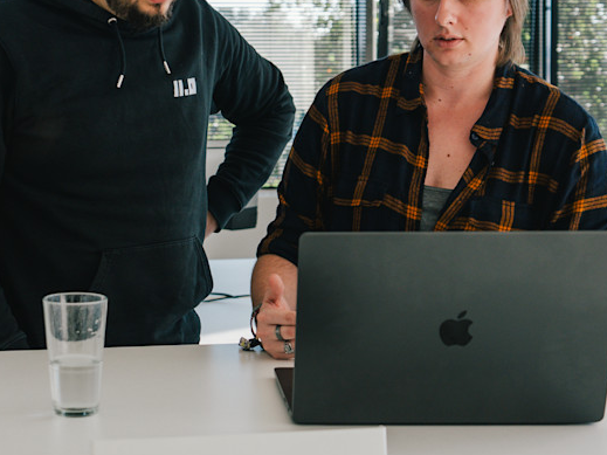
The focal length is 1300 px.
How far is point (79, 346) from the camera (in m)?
1.651
